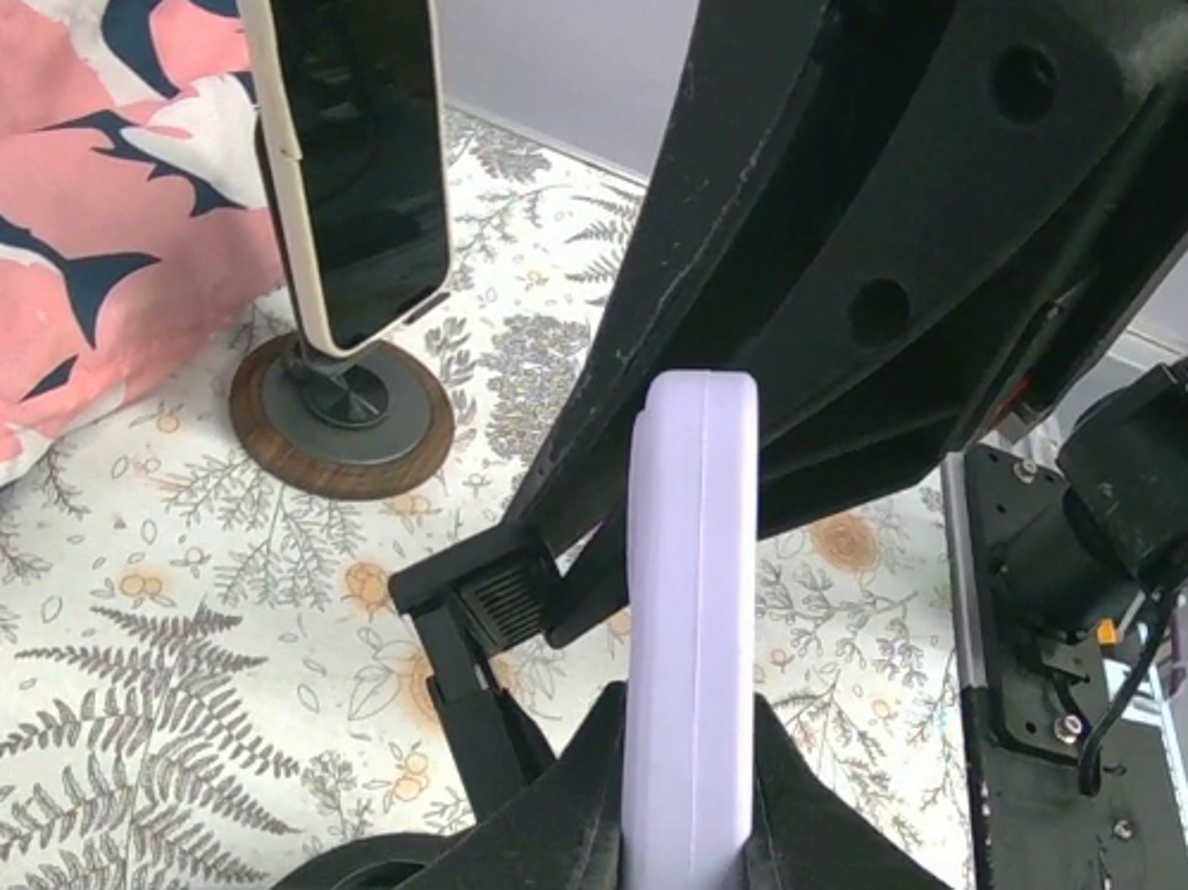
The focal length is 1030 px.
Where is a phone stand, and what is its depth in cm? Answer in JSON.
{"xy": [346, 420], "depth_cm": 43.5}
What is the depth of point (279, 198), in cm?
33.5
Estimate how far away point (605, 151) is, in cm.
69.3
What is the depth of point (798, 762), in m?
0.111
